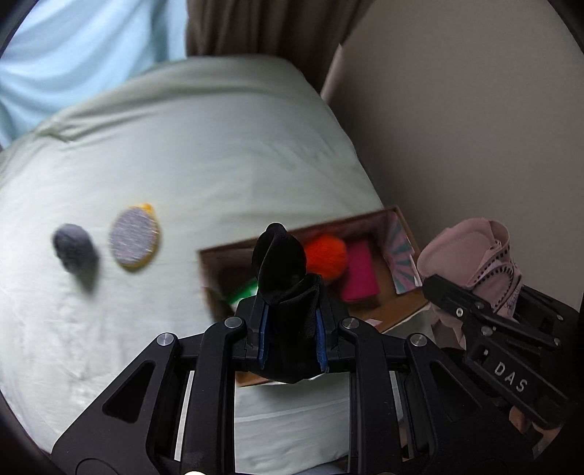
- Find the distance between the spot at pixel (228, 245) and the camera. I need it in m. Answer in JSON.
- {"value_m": 0.261}
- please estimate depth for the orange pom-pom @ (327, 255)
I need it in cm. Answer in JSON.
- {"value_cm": 29.8}
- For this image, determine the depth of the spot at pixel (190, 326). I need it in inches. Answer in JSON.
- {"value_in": 11.6}
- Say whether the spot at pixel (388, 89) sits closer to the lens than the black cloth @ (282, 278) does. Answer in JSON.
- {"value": false}
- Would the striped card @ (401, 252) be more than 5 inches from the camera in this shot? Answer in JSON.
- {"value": true}
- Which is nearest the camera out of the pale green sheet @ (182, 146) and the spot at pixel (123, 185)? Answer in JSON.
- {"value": "spot at pixel (123, 185)"}
